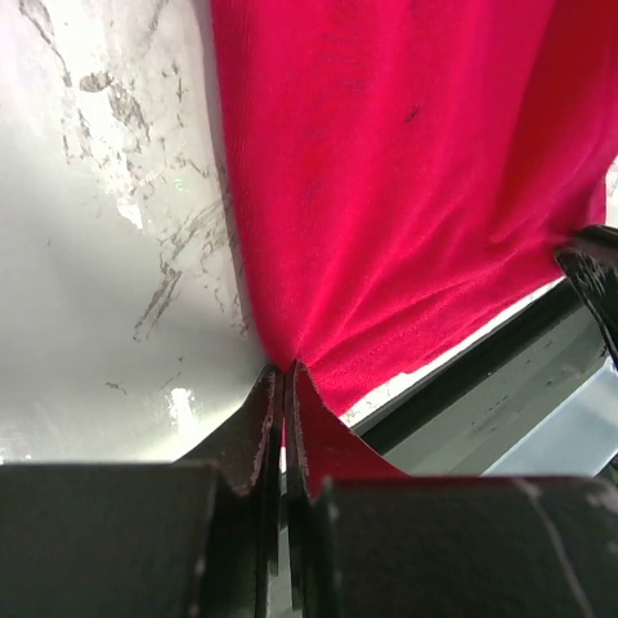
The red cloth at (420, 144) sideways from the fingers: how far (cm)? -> It comes to 3.7 cm to the right.
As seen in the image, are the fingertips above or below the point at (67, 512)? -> The fingertips appear above the point at (67, 512) in the image.
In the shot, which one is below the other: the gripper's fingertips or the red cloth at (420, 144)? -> In the shot, the gripper's fingertips are below the red cloth at (420, 144).
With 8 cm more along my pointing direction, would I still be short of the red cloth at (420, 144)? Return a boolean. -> false
